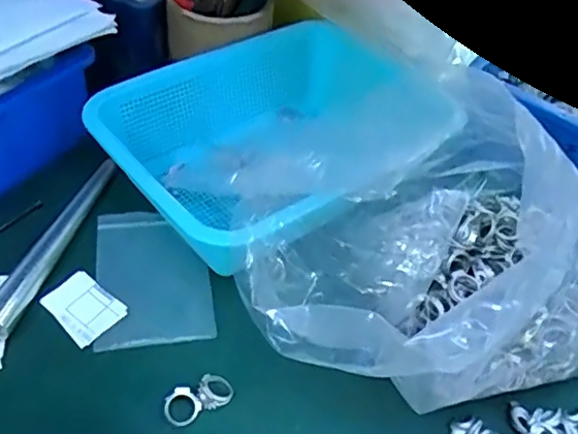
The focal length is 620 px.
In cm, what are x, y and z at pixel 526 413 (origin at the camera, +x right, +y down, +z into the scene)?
(15.1, 12.5, 39.2)

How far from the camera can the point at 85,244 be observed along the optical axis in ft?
1.53

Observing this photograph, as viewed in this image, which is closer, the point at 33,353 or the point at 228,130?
the point at 33,353

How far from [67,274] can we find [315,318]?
23.4 centimetres

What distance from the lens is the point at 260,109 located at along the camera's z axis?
0.54 meters

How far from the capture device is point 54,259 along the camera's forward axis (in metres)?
0.44

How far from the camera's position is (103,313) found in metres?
0.42

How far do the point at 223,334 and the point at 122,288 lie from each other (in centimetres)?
8.1

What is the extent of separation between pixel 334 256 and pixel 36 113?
0.26 m

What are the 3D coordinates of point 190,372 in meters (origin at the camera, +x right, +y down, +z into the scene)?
(-0.063, 0.100, 0.398)

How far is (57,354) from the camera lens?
0.40 metres

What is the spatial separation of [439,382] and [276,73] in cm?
30.8

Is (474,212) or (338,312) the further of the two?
(474,212)

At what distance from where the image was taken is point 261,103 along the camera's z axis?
0.54 metres

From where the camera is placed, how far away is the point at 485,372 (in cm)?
36.9

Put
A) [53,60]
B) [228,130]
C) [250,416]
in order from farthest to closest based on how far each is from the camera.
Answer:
[228,130]
[53,60]
[250,416]

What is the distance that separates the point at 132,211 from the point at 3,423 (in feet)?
0.62

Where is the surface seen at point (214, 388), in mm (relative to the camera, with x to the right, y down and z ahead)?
(-47, 107, 387)

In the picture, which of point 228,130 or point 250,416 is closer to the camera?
point 250,416

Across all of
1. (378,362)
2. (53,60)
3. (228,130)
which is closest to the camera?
(378,362)

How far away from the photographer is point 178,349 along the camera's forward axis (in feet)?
1.35

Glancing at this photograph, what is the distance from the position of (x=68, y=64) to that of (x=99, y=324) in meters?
0.20

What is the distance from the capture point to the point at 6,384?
38.7 cm
